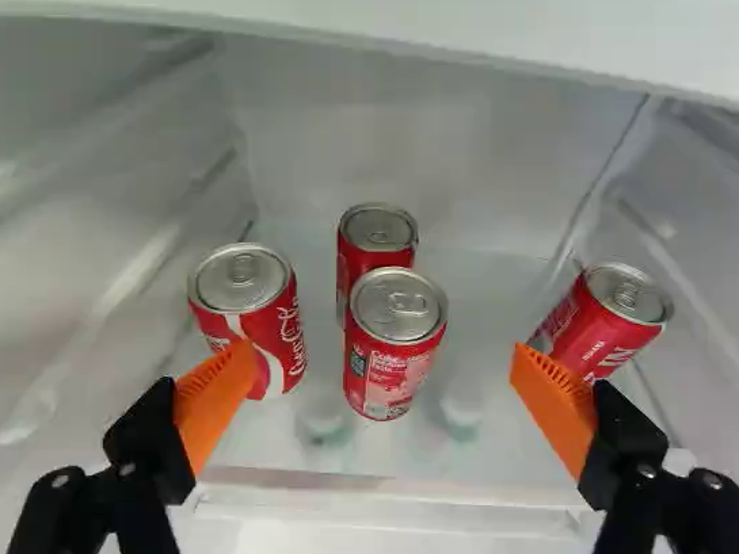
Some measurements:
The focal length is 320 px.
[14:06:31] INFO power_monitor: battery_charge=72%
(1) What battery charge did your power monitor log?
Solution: The logged battery charge was 72%.
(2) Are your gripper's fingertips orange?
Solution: Yes, they are.
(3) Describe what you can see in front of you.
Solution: Four red soda cans with silver tops are inside a white, fridge-like compartment, with two orange-tipped gripper fingers reaching in from the bottom.
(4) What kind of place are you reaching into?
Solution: A white, fridge-like compartment
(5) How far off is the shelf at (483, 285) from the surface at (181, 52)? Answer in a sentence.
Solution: The 3D distance between the surface at (181, 52) and the shelf at (483, 285) comes to 32.8 cm.
